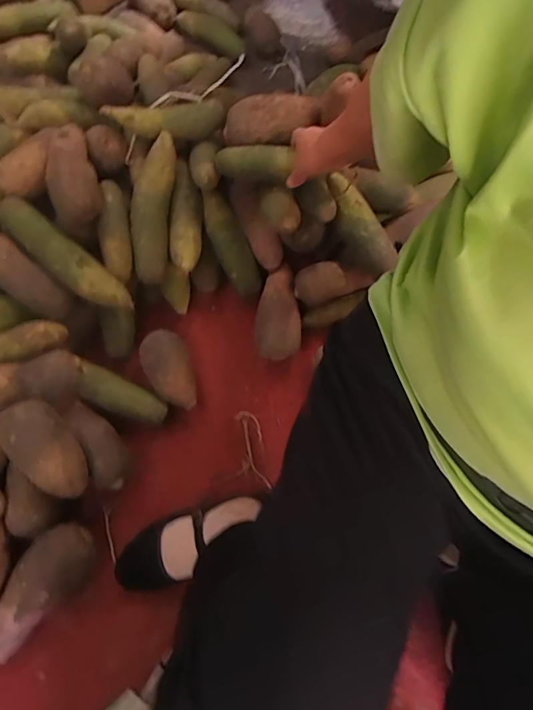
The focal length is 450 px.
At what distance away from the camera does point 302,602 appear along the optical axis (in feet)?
1.05

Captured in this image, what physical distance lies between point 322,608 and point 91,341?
1.862 ft

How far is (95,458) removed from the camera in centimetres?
63.0

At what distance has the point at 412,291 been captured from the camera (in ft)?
1.10

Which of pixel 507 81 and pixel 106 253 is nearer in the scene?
pixel 507 81

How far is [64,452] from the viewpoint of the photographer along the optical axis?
586mm

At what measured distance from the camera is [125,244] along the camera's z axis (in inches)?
28.20

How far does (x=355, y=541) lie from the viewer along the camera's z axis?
341 mm

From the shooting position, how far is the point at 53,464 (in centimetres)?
56.8

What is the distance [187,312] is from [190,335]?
40mm

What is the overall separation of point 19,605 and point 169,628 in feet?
0.63

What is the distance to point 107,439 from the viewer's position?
2.114ft

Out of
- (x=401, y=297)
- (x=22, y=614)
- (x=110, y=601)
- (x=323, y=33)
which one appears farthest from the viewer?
(x=323, y=33)

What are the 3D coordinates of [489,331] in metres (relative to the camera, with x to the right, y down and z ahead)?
(0.116, -0.012, 0.234)

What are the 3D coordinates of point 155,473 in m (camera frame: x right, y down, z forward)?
(-0.176, 0.188, 0.715)

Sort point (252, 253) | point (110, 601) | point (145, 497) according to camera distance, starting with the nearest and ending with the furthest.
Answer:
point (110, 601) → point (145, 497) → point (252, 253)

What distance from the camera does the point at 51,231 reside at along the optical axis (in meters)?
0.66

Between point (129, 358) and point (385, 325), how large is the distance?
1.650 ft

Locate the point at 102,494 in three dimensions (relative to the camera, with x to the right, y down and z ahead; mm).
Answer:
(-245, 208, 675)

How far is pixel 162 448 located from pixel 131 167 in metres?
0.47

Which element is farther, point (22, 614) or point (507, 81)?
point (22, 614)

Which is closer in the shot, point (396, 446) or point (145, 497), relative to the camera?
point (396, 446)
